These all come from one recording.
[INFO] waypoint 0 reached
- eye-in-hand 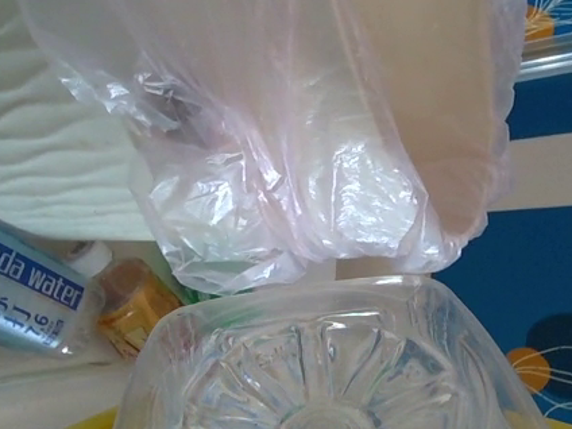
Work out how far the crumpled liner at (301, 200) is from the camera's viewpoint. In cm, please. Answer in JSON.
{"answer_cm": 18}

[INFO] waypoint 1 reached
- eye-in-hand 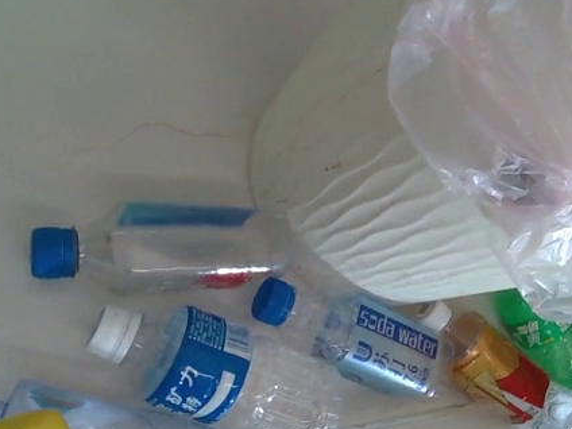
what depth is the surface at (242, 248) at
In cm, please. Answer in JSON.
{"answer_cm": 35}

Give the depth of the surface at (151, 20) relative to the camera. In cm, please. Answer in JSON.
{"answer_cm": 43}

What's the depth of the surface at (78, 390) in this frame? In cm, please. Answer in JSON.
{"answer_cm": 33}

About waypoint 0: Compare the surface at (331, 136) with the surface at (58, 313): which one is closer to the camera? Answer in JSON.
{"answer": "surface at (331, 136)"}

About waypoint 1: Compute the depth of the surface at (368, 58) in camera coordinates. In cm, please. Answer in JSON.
{"answer_cm": 28}

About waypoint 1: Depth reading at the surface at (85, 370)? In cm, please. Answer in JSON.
{"answer_cm": 33}

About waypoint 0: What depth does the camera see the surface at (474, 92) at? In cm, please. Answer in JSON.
{"answer_cm": 34}

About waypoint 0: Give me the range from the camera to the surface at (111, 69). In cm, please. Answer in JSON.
{"answer_cm": 16}

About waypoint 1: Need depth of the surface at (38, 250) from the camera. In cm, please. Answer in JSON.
{"answer_cm": 31}

